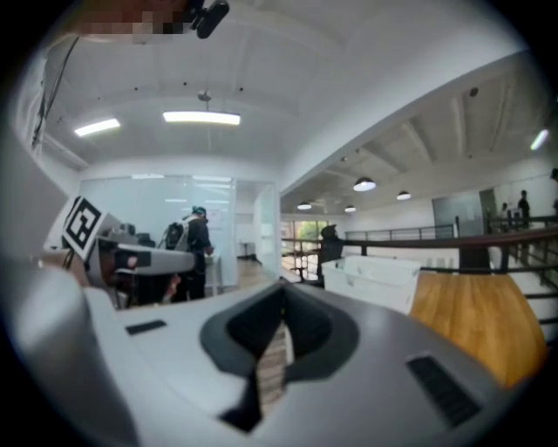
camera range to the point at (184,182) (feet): 8.0
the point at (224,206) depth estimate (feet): 8.9
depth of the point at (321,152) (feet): 6.0
